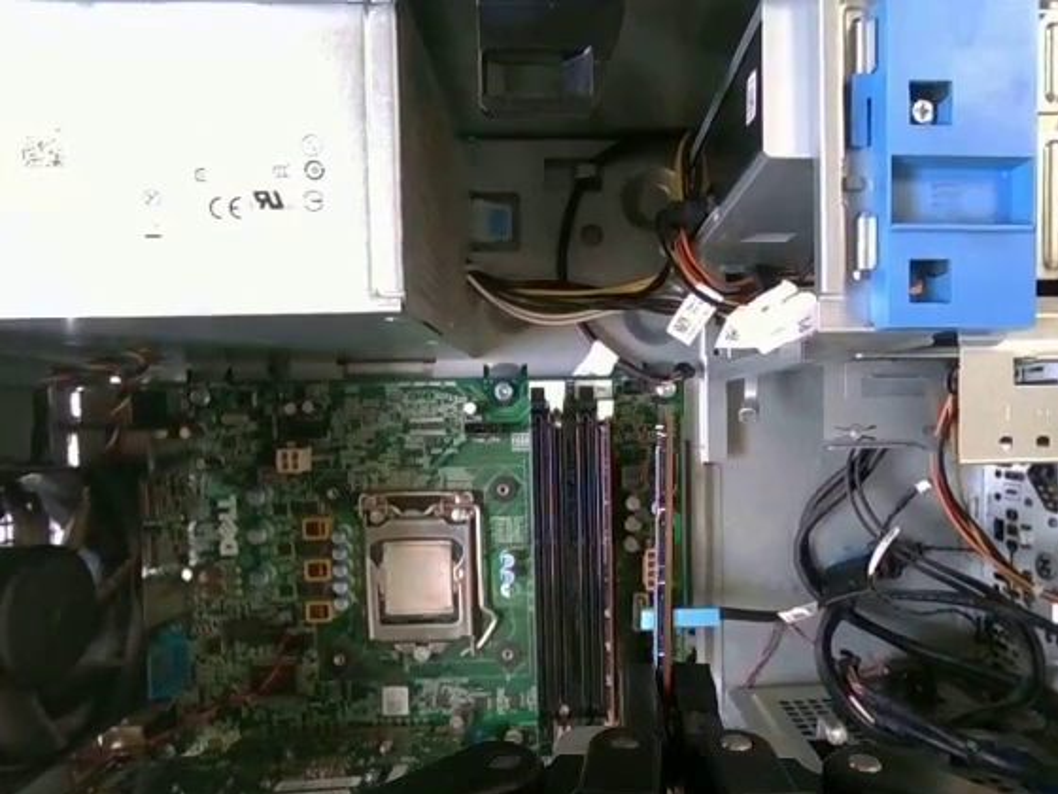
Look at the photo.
Q: Teleop here, how wide is the CPU socket so I can set the jaws in centimeters?
A: 5
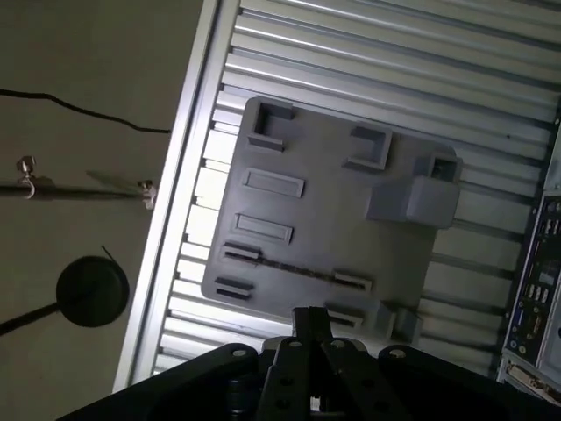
Q: Teleop here, how wide is the dark round disc so I can set the jaws in centimeters?
A: 24
